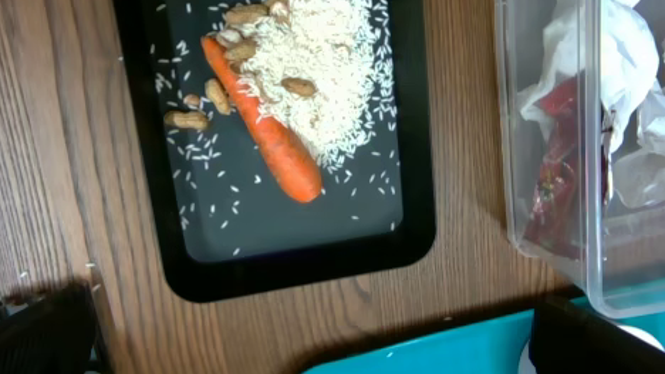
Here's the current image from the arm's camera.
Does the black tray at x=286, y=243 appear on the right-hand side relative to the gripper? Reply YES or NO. NO
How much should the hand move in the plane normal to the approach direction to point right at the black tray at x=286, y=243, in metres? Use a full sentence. Move the gripper 0.021 m to the left and 0.142 m down.
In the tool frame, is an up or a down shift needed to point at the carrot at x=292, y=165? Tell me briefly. You'd move down.
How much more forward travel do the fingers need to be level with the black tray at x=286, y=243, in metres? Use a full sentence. Only counting the approach direction, the black tray at x=286, y=243 is forward of the fingertip plane by 0.208 m.
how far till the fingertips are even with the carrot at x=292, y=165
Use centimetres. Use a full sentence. The approach depth from the fingertips to the carrot at x=292, y=165 is about 20.4 cm.
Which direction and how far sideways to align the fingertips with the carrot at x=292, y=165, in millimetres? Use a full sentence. The arm's lateral step to align the jaws with the carrot at x=292, y=165 is 15 mm to the left.
